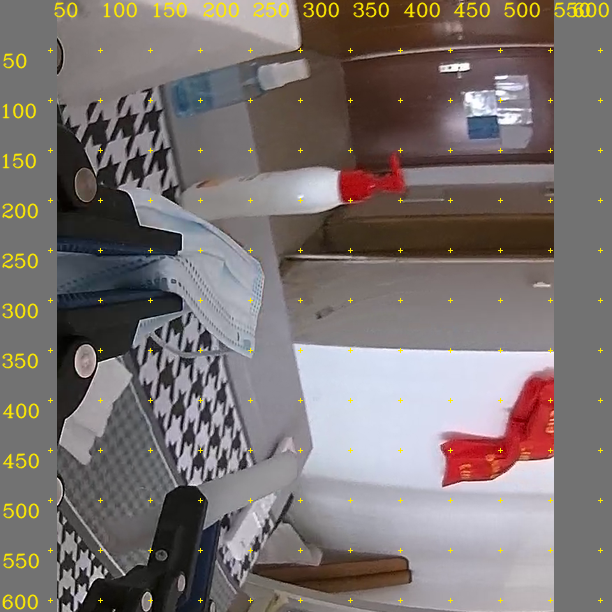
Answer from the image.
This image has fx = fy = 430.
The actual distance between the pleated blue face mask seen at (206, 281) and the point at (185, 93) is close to 298 millimeters.
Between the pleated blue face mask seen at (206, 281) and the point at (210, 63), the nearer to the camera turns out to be the pleated blue face mask seen at (206, 281).
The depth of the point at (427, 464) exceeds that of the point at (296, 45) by 1402 millimeters.
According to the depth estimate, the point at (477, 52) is 2924 millimeters from the camera.
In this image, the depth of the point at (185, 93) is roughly 352 millimeters.
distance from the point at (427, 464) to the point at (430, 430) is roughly 193 millimeters
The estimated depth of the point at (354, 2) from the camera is 1479 millimeters.
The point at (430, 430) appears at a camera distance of 1539 millimeters.
